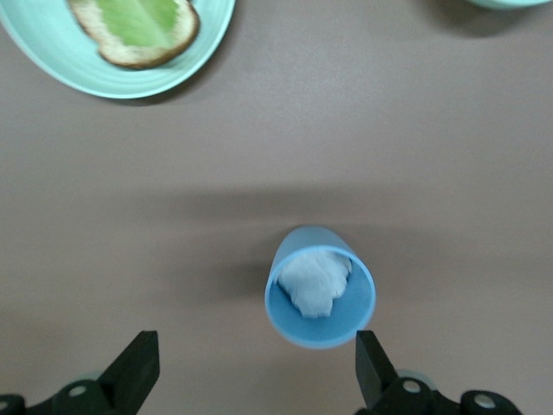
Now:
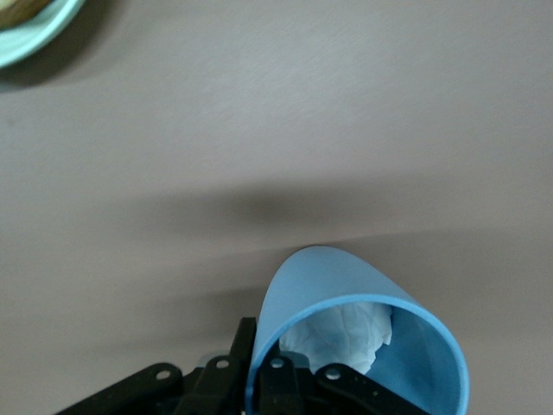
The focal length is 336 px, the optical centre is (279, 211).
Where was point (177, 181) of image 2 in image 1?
[241, 172]
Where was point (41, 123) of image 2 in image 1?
[157, 127]
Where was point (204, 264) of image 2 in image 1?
[252, 229]
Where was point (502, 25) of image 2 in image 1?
[454, 96]
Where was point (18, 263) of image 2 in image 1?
[127, 218]
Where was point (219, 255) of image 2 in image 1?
[263, 223]
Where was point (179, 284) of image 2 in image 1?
[234, 241]
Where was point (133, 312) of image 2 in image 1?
[200, 257]
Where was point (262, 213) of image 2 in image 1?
[294, 198]
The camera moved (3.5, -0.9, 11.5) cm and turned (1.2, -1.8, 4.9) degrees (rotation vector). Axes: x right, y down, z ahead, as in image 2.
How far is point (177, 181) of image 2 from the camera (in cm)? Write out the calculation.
In image 1: (241, 172)
Lens distortion: small
Without the rotation = (241, 172) rotated by (-1.2, 1.8, -4.9) degrees = (249, 182)
Parallax in x = 249 - 177 = 72 px
Pixels from centre = 249 - 279 = -30 px
Depth = (focal length * move right - pixels from centre * move ahead) / parallax = (336 * 3.5 - (-30) * 11.5) / 72 = (1176 - (-345)) / 72 = 1521 / 72 = 21.1 cm
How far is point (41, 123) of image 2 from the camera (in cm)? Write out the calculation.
In image 1: (157, 127)
Lens distortion: small
Without the rotation = (157, 127) rotated by (-1.2, 1.8, -4.9) degrees = (163, 145)
Parallax in x = 163 - 41 = 122 px
Pixels from centre = 163 - 279 = -116 px
Depth = (focal length * move right - pixels from centre * move ahead) / parallax = (336 * 3.5 - (-116) * 11.5) / 122 = (1176 - (-1334)) / 122 = 2510 / 122 = 20.6 cm
